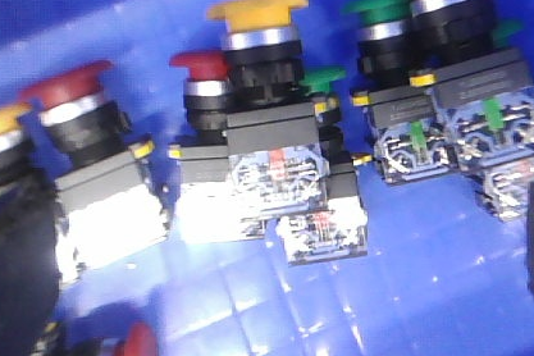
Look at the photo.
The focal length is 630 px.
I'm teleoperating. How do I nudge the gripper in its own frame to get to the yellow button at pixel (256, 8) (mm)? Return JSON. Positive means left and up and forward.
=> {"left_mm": 9, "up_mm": 22, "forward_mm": 112}
